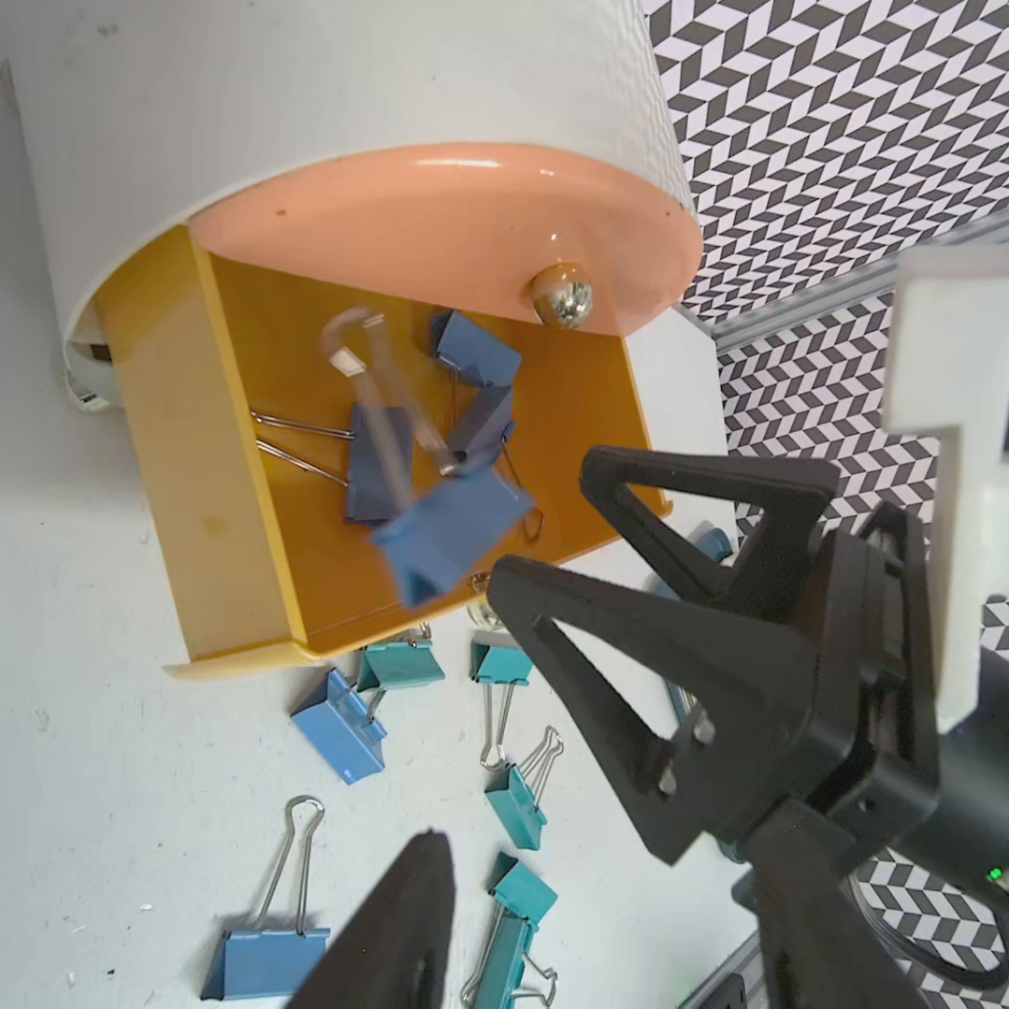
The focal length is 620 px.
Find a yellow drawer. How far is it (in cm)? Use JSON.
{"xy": [213, 328], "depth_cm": 16.6}
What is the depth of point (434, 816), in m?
0.40
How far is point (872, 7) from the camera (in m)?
0.51
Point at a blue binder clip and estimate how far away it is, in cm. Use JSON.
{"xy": [331, 718], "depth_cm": 33.4}
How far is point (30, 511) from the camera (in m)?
0.26
